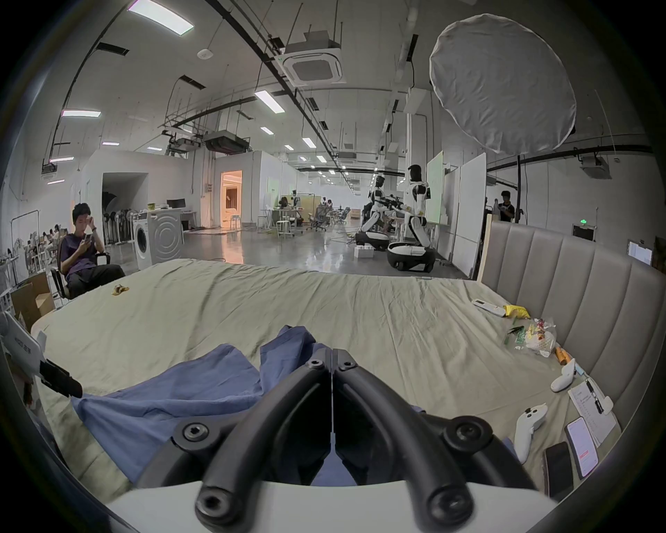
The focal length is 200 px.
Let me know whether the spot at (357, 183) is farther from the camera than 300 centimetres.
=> Yes.
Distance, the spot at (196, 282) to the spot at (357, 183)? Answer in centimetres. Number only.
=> 712.7
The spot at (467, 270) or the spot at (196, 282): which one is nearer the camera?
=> spot at (196, 282)
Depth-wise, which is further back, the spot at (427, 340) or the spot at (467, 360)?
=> spot at (427, 340)
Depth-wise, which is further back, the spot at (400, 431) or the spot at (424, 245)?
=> spot at (424, 245)
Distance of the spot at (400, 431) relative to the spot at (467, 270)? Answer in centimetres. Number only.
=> 306.0
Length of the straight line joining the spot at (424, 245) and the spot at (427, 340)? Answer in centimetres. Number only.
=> 258.3
